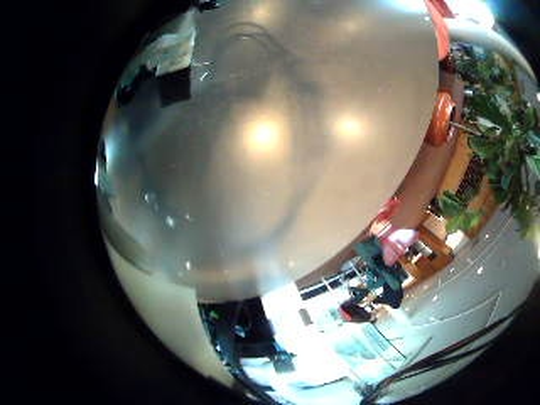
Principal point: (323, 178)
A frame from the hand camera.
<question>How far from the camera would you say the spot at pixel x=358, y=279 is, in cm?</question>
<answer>274.3</answer>
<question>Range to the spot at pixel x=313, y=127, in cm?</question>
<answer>8.3</answer>
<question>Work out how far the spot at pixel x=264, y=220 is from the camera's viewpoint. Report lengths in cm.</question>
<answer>9.8</answer>
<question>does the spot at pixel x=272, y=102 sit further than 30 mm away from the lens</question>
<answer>yes</answer>
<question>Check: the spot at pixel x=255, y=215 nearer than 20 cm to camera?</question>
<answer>yes</answer>
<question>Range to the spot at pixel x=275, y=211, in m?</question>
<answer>0.100</answer>
